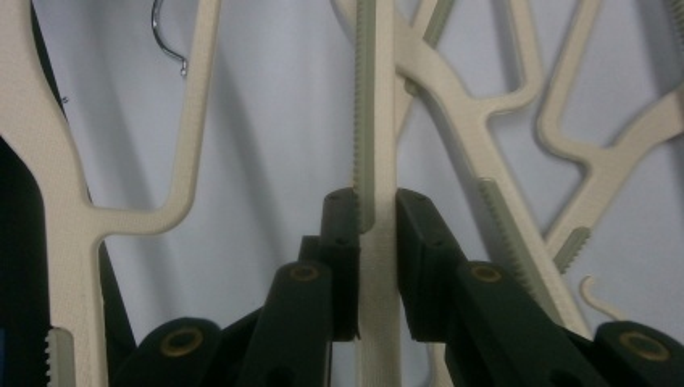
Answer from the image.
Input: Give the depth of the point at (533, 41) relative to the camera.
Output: roughly 137 mm
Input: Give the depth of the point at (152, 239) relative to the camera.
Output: roughly 151 mm
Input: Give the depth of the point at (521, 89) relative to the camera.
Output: roughly 136 mm
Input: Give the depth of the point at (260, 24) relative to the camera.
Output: roughly 153 mm
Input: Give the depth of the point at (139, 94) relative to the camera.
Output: roughly 157 mm
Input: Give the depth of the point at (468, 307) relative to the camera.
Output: roughly 62 mm
